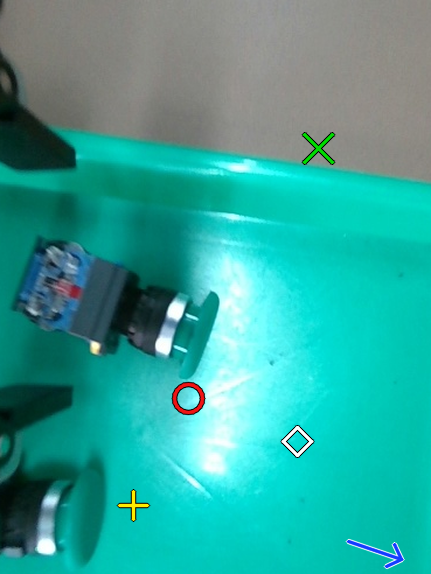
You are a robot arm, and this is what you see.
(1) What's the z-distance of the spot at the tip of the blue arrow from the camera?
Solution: Around 0.21 metres.
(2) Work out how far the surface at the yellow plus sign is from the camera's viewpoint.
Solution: Around 0.21 metres.
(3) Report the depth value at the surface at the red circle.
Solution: Around 0.21 metres.
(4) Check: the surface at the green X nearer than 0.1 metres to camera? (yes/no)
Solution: No.
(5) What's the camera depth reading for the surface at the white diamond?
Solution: Around 0.21 metres.
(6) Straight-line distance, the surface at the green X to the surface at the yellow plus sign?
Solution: Around 0.19 metres.
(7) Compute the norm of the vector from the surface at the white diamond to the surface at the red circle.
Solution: Around 0.06 metres.
